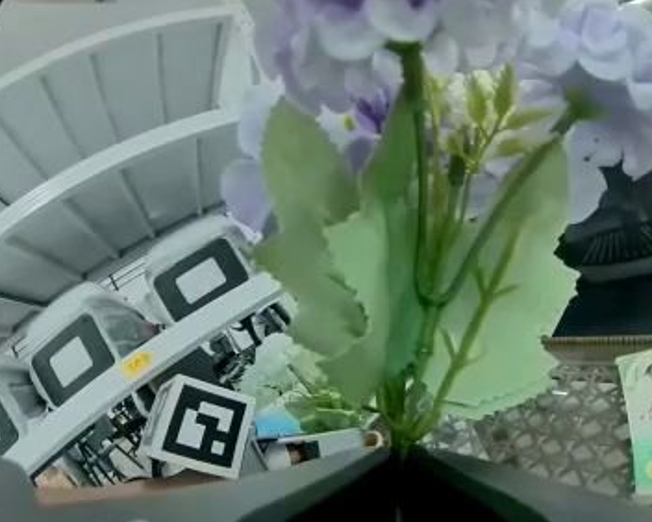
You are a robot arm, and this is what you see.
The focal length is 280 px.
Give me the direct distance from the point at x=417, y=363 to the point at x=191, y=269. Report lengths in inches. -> Estimated: 31.2 inches.
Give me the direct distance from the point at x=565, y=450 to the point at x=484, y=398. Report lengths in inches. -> Estimated: 12.0 inches.
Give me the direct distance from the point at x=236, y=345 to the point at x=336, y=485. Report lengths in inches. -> Estimated: 183.8 inches.
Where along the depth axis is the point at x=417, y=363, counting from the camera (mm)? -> Roughly 89 millimeters from the viewpoint.
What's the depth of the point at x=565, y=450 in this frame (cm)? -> Close to 20.1 centimeters.
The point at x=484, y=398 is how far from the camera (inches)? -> 3.2 inches, roughly.
